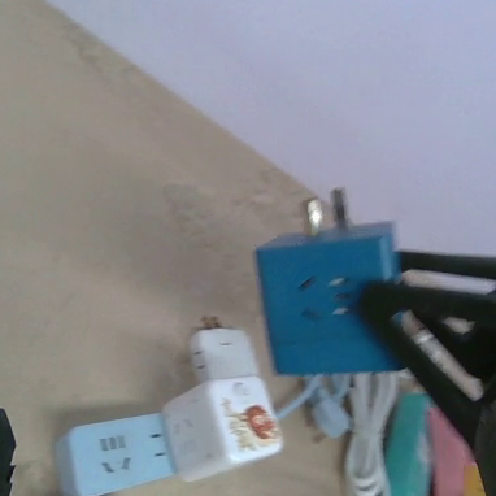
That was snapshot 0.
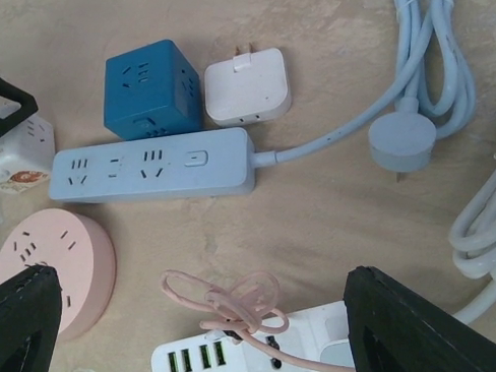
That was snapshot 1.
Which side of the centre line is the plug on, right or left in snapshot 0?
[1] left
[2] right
1

